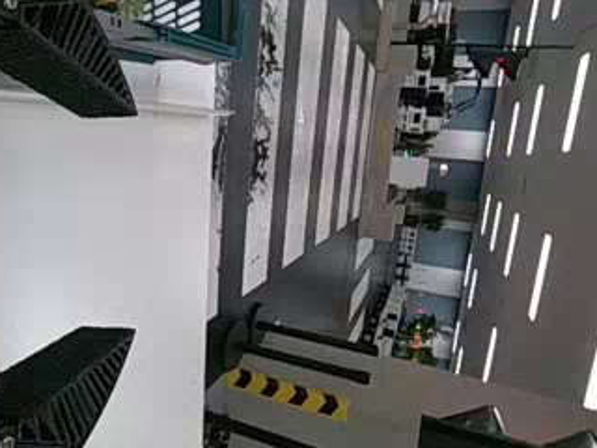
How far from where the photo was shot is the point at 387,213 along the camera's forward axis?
23.244ft

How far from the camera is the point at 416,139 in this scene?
32.377 ft

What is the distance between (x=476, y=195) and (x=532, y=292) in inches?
327.39

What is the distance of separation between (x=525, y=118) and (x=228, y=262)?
837.5 centimetres

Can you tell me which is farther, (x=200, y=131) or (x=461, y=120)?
(x=461, y=120)

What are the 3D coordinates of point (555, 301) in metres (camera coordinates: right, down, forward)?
(3.141, 0.951, 5.082)

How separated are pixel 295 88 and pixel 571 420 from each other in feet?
9.31

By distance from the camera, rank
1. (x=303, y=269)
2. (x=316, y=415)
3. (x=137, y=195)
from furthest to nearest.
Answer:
(x=303, y=269) > (x=316, y=415) > (x=137, y=195)

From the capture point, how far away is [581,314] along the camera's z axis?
428.2cm

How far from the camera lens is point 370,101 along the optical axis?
5989 mm

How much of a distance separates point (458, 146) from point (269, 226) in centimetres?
1249.2

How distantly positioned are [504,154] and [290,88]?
920.1 cm

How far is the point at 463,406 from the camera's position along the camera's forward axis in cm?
258.1

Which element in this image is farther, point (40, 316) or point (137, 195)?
point (137, 195)

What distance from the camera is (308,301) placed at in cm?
434.0

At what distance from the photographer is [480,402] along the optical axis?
2.64 metres

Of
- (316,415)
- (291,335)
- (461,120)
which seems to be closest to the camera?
(316,415)

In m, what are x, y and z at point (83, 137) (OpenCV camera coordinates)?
(-0.219, -0.088, 0.398)

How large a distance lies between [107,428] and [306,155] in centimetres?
316.0

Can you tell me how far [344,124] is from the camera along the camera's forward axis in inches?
184.12

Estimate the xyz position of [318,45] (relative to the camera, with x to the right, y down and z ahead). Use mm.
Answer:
(160, -1493, 3379)

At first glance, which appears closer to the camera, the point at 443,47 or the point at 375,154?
the point at 375,154

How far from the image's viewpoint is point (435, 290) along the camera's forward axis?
1435.4cm
